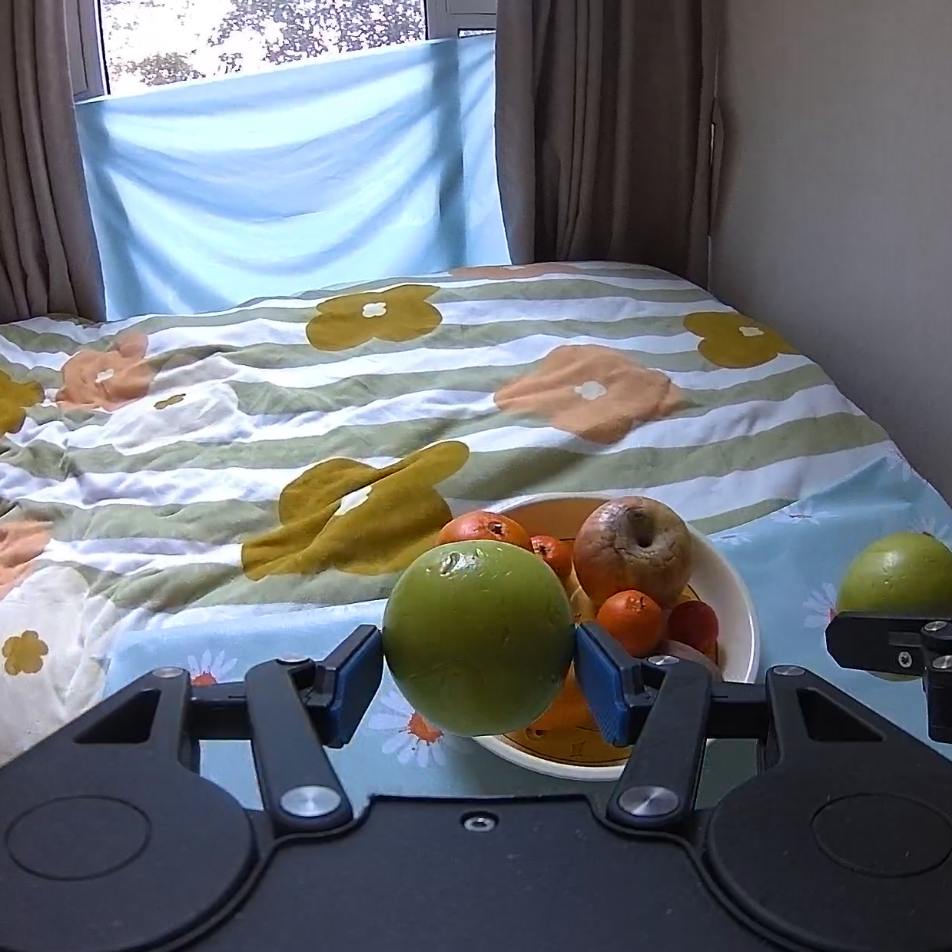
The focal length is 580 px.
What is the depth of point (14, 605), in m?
0.55
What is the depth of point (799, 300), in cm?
107.3
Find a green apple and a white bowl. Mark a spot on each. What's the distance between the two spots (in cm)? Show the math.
Green apple: pixel (478, 639), depth ≈ 13.0 cm
White bowl: pixel (739, 597), depth ≈ 31.9 cm
Offset in the image plane ≈ 15.9 cm
Depth offset = 31.9 - 13.0 = 18.9 cm
Straight-line distance = √(offset in the image plane² + depth offset²) = √(15.9² + 18.9²) = 24.7 cm
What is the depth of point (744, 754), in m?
0.27
